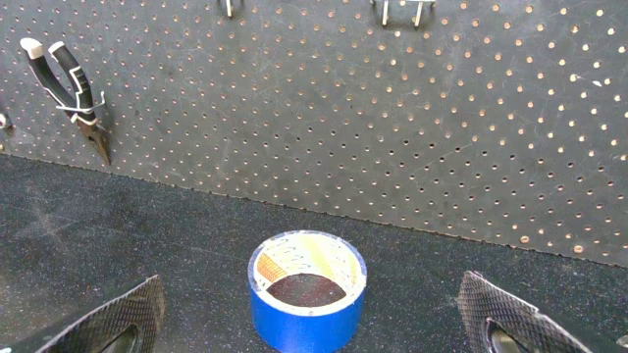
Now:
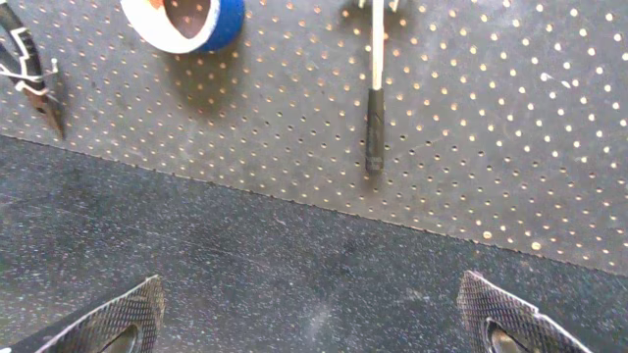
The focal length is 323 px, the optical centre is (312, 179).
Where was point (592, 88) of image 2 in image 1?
[625, 86]
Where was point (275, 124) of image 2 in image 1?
[306, 139]
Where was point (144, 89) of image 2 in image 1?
[182, 114]
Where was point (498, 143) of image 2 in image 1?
[530, 146]
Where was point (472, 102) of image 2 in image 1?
[500, 107]
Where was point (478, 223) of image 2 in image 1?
[514, 227]
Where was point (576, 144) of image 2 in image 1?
[613, 143]
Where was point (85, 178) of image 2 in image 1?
[131, 200]
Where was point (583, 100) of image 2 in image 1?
[617, 98]
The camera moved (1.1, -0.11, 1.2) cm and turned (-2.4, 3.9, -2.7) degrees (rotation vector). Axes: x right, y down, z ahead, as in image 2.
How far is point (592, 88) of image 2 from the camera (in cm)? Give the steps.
In image 1: (625, 86)
Lens distortion: small
Corrected for the turn = (625, 86) rotated by (2.4, -3.9, 2.7) degrees = (592, 91)
Disparity in y = 91 − 88 = 3 px, too small to triangulate
Estimated depth ≈ 27.0 cm
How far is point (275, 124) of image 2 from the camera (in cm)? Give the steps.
In image 1: (306, 139)
Lens distortion: small
Corrected for the turn = (306, 139) rotated by (2.4, -3.9, 2.7) degrees = (286, 124)
Disparity in x = 286 − 275 = 11 px
Pixels from centre = 286 − 312 = -26 px
Depth = (focal length × move right − pixels from centre × move ahead) ÷ disparity = (323 × 1.1 − (-26) × 1.2) ÷ 11 = (355.3 − (-31.2)) ÷ 11 = 386.5 ÷ 11 = 35.1 cm
